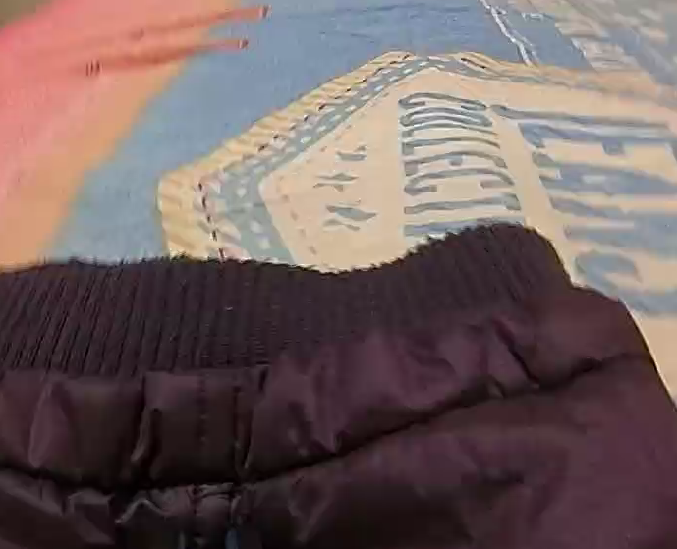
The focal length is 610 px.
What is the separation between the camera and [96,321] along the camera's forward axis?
0.458ft

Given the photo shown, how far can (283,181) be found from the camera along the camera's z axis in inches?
10.61

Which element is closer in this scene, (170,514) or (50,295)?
(170,514)

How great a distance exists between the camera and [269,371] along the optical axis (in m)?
0.13

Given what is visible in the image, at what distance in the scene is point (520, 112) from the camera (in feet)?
1.01

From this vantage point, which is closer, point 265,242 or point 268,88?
point 265,242

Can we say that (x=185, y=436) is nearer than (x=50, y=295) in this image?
Yes

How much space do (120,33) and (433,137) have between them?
0.41m

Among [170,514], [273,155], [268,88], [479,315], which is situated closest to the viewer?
[170,514]

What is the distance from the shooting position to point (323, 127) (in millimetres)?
310

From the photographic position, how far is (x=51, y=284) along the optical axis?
149 mm

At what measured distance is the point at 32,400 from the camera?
123mm

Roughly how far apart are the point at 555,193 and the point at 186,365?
0.592ft

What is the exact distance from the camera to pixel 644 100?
0.32 m

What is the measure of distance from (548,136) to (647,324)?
13.1 cm

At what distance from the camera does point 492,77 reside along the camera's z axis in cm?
34.9

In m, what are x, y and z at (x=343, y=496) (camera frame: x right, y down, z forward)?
(0.002, 0.043, 0.112)

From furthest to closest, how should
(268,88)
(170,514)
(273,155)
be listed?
1. (268,88)
2. (273,155)
3. (170,514)

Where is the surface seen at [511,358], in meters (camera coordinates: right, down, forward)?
(0.040, 0.018, 0.132)

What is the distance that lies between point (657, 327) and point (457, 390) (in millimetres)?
102

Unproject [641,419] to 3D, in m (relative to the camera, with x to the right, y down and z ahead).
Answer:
(0.068, 0.028, 0.118)

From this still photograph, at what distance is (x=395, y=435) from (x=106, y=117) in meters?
0.32

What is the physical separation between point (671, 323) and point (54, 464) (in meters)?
0.19
